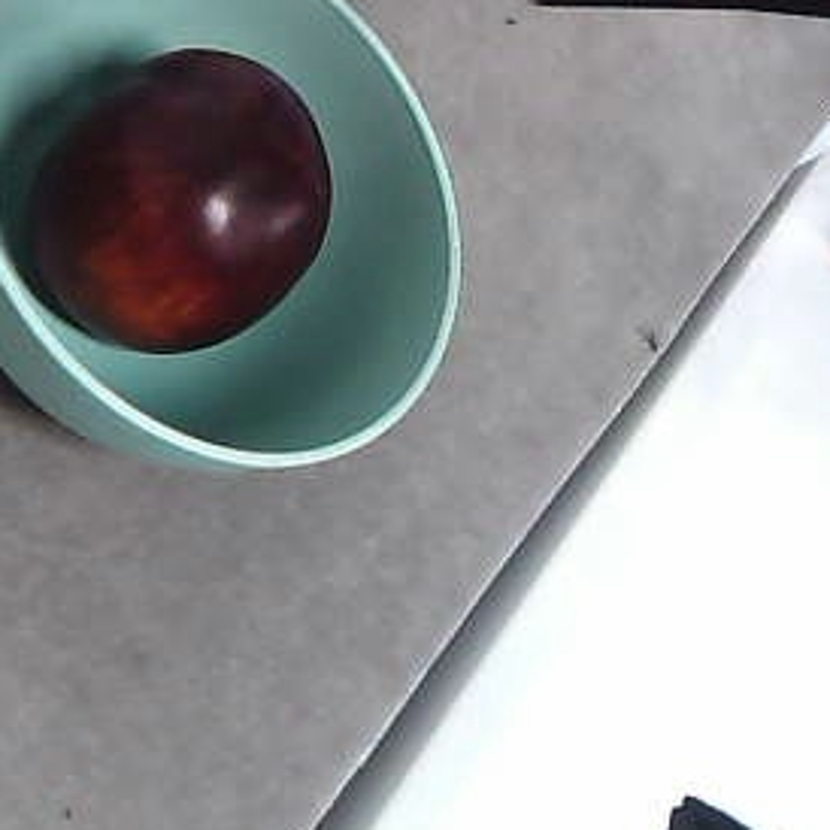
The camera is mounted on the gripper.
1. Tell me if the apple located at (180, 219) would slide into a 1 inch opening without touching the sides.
nope
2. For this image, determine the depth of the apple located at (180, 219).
Close to 281 millimetres.
